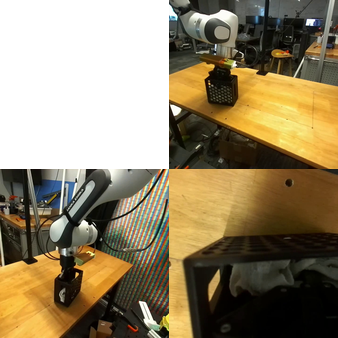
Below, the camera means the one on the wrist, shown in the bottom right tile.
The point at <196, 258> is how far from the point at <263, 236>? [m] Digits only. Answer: 0.109
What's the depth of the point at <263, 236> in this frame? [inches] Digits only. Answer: 7.2
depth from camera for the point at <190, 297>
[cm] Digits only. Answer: 8.4
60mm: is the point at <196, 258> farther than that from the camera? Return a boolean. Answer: True
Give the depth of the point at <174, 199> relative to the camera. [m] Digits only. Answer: 0.204
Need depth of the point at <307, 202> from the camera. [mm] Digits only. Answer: 207
